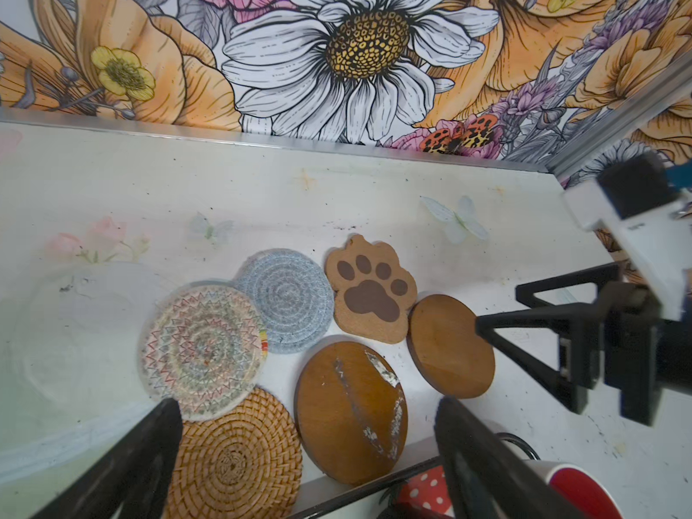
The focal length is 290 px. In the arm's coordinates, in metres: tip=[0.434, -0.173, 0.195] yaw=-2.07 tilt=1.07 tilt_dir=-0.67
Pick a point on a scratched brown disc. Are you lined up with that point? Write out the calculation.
Scratched brown disc: at (351, 406)
Where the gripper would land, going straight down: (243, 439)
Error right in the picture ≈ 0.095 m
Error up in the picture ≈ 0.024 m
Picture right, in the arm's axes = (cos(yaw), sin(yaw)) = (cos(-2.07), sin(-2.07)) = (-0.479, -0.878)
Picture up, in the arm's axes = (-sin(yaw), cos(yaw)) = (0.878, -0.479)
Move = error right · picture right + error up · picture up = 0.095 · (-0.479, -0.878) + 0.024 · (0.878, -0.479) = (-0.024, -0.095) m
New position = tip + move = (0.434, -0.173) + (-0.024, -0.095) = (0.410, -0.268) m
Distance to move = √((-0.024)² + (-0.095)²) = 0.098 m
Lined up (within 0.02 m)? 0.098 ≥ 0.02, so no
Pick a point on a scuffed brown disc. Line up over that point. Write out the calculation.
Scuffed brown disc: at (452, 355)
Where the gripper would land, going straight down: (243, 439)
Error right in the picture ≈ 0.224 m
Error up in the picture ≈ 0.074 m
Picture right, in the arm's axes = (cos(yaw), sin(yaw)) = (cos(-2.07), sin(-2.07)) = (-0.479, -0.878)
Picture up, in the arm's axes = (-sin(yaw), cos(yaw)) = (0.878, -0.479)
Move = error right · picture right + error up · picture up = 0.224 · (-0.479, -0.878) + 0.074 · (0.878, -0.479) = (-0.042, -0.232) m
New position = tip + move = (0.434, -0.173) + (-0.042, -0.232) = (0.392, -0.405) m
Distance to move = √((-0.042)² + (-0.232)²) = 0.236 m
Already lined up (within 0.02 m)? 0.236 ≥ 0.02, so no
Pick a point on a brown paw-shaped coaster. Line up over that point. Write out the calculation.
Brown paw-shaped coaster: at (374, 287)
Where the gripper would land, going straight down: (243, 439)
Error right in the picture ≈ 0.136 m
Error up in the picture ≈ 0.143 m
Picture right, in the arm's axes = (cos(yaw), sin(yaw)) = (cos(-2.07), sin(-2.07)) = (-0.479, -0.878)
Picture up, in the arm's axes = (-sin(yaw), cos(yaw)) = (0.878, -0.479)
Move = error right · picture right + error up · picture up = 0.136 · (-0.479, -0.878) + 0.143 · (0.878, -0.479) = (0.060, -0.188) m
New position = tip + move = (0.434, -0.173) + (0.060, -0.188) = (0.494, -0.361) m
Distance to move = √(0.060² + (-0.188)²) = 0.197 m
Already lined up (within 0.02 m)? 0.197 ≥ 0.02, so no
